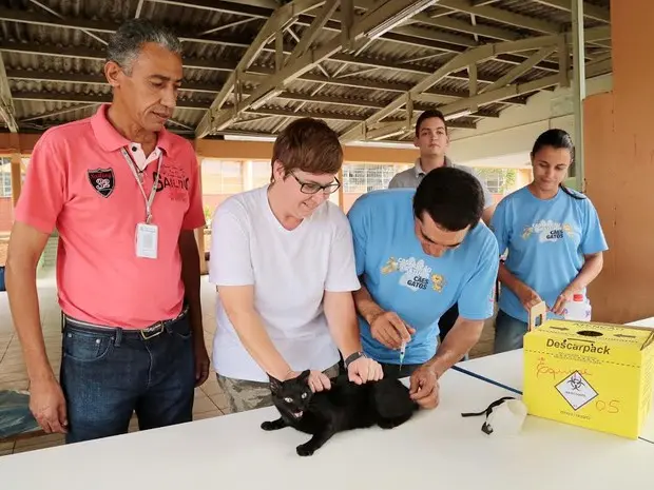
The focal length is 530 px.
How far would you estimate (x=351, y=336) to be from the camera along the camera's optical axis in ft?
4.50

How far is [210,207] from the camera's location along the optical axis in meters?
14.4

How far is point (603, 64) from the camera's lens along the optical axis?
773cm

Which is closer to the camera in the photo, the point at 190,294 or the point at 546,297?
the point at 190,294

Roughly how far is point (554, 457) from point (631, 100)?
2.21m

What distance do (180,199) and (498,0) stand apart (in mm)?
5449

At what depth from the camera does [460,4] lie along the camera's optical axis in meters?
5.41

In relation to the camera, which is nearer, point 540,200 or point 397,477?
point 397,477

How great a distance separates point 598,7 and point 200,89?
5414 mm

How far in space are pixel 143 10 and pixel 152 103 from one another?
199 inches

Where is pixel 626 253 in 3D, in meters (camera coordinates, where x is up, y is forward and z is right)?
(-0.04, 2.71, 1.51)

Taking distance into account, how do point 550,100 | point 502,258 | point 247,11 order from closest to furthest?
point 502,258 < point 247,11 < point 550,100

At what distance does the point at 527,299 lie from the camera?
2.05 m

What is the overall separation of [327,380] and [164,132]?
2.62 ft

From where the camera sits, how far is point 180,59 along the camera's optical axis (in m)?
1.33

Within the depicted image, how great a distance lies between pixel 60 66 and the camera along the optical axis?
23.6 ft

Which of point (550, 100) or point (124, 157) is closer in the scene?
point (124, 157)

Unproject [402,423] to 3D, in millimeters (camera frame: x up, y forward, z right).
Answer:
(-402, 1204, 170)

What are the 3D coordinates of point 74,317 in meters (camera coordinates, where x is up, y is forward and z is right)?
(-0.17, 1.28, -0.60)

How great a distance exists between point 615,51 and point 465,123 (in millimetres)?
9536

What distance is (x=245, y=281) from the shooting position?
1.24 meters

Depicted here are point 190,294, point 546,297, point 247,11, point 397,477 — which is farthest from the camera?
point 247,11

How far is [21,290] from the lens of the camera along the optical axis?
1.23 m
